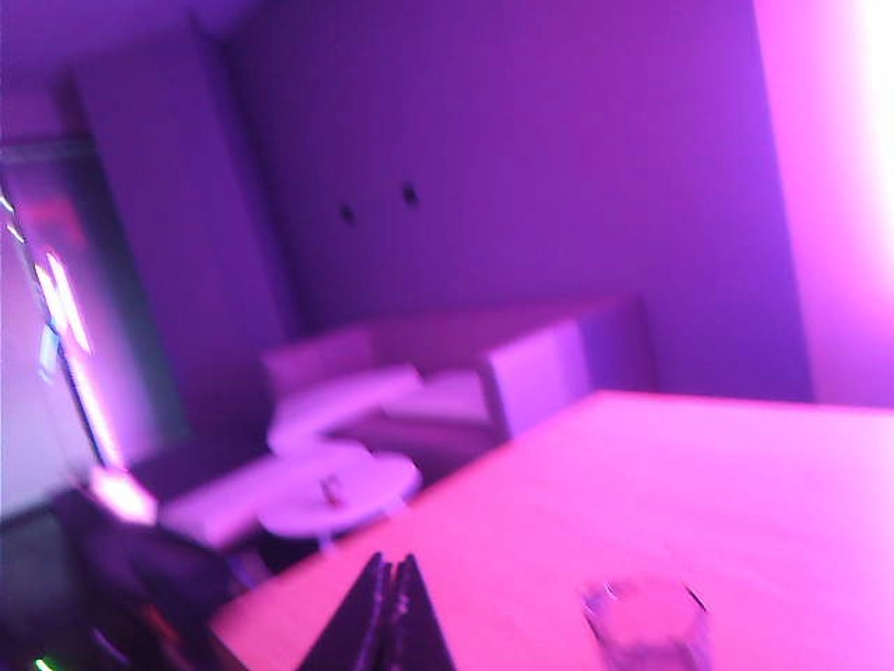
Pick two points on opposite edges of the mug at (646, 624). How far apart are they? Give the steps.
Real size ≈ 8.2 cm
Endpoints: (588, 624), (707, 624)
Apparent size = 707 − 588 = 119 px
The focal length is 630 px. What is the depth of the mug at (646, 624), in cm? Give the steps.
Distance from the camera = focal length × real size ÷ apparent size = 630 × 8.2 ÷ 119 = 43.4 cm
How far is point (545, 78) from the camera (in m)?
2.169
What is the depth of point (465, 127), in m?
2.489
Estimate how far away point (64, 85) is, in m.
3.214
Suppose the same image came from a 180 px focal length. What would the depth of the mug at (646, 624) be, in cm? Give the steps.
Distance from the camera = focal length × real size ÷ apparent size = 180 × 8.2 ÷ 119 = 12.4 cm
